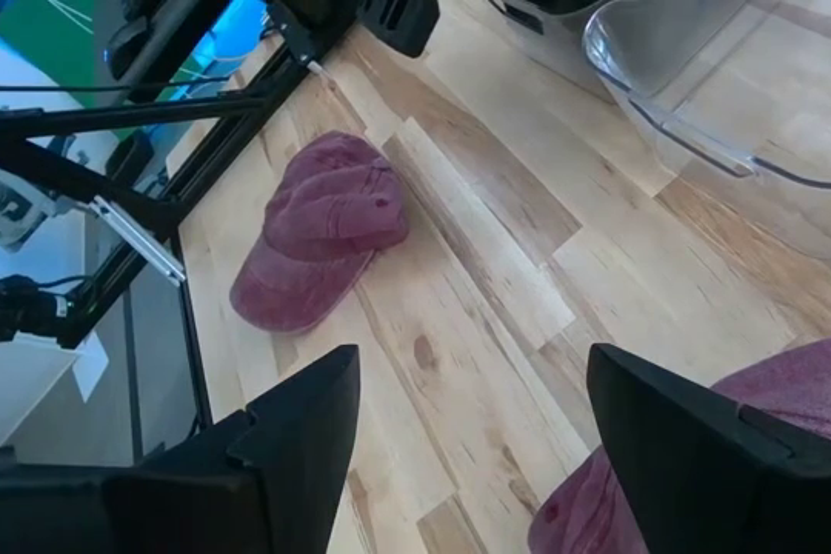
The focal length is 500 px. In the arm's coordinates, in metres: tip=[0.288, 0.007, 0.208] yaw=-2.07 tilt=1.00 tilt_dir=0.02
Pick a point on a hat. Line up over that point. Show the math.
Hat: pixel (336, 220)
Where the gripper would land: (706, 455)
Offset right in the image ≈ -0.225 m
Offset up in the image ≈ 0.194 m
Image right, in the arm's axes = (cos(yaw), sin(yaw)) = (cos(-2.07), sin(-2.07)) = (-0.479, -0.878)
Image up, in the arm's axes = (-sin(yaw), cos(yaw)) = (0.878, -0.479)
Move = offset right · image right + offset up · image up = -0.225 · (-0.479, -0.878) + 0.194 · (0.878, -0.479) = (0.278, 0.105) m
New position = tip + move = (0.288, 0.007) + (0.278, 0.105) = (0.566, 0.112) m
Distance to move = √(0.278² + 0.105²) = 0.297 m
Lined up to begin with (within 0.02 m)? 0.297 ≥ 0.02, so no
